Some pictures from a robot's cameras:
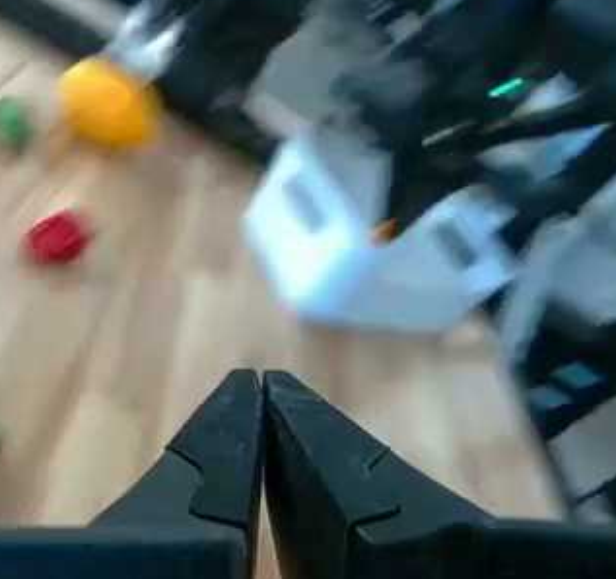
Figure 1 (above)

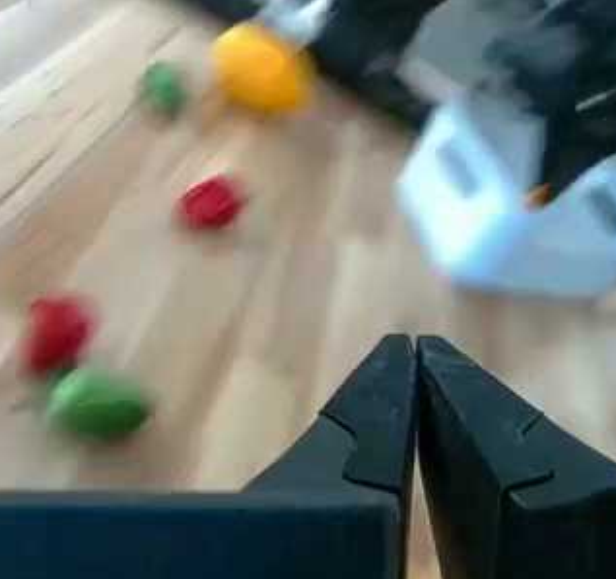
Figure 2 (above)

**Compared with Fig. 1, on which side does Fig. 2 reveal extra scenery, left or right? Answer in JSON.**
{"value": "left"}

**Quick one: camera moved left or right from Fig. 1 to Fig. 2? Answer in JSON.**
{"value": "left"}

